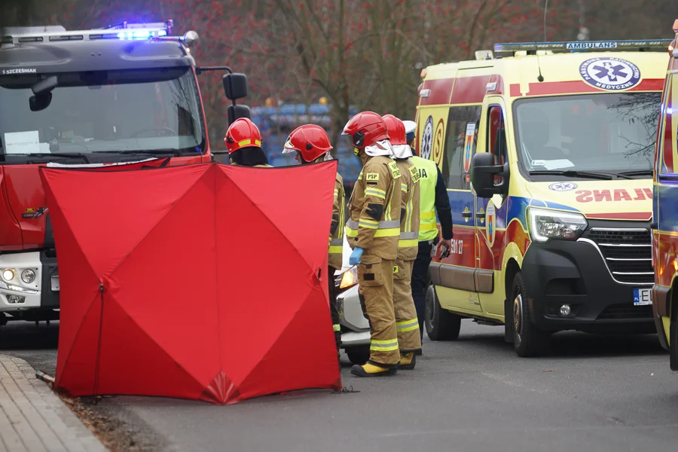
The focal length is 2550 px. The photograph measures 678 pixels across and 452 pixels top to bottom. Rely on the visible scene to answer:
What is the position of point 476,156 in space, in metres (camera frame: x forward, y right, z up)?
(20.89, 1.13, 0.57)

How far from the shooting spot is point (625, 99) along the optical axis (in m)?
21.9

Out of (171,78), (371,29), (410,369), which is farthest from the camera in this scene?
(371,29)

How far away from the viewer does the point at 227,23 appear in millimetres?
55906

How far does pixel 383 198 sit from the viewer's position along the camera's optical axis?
17609mm

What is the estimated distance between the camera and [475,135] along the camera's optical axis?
2311cm

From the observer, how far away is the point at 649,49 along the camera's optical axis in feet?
80.6

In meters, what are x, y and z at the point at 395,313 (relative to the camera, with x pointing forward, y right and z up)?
(18.75, 0.42, -0.65)

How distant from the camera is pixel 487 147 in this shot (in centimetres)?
2245

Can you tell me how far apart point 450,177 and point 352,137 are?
253 inches

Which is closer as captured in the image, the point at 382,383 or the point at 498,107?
the point at 382,383

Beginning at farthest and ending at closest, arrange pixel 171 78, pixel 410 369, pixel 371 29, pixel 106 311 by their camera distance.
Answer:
pixel 371 29, pixel 171 78, pixel 410 369, pixel 106 311

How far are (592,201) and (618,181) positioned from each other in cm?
59

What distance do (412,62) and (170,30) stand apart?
898 inches

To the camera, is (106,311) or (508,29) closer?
(106,311)

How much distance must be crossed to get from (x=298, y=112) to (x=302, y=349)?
3697cm

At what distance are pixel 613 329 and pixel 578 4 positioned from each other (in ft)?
127

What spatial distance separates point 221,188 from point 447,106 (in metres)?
9.82

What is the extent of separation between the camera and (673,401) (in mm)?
15484

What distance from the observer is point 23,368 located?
62.2ft

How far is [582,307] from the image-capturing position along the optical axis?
65.7 ft

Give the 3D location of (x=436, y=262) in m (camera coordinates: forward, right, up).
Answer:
(25.22, 0.96, -0.36)
